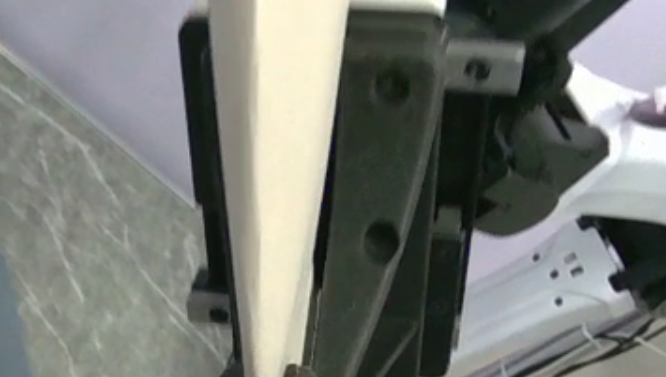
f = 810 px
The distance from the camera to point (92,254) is 68.2 cm.
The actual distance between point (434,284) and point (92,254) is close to 52.2 cm.
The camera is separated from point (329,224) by 18.1 cm.
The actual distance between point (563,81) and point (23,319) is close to 45.2 cm.
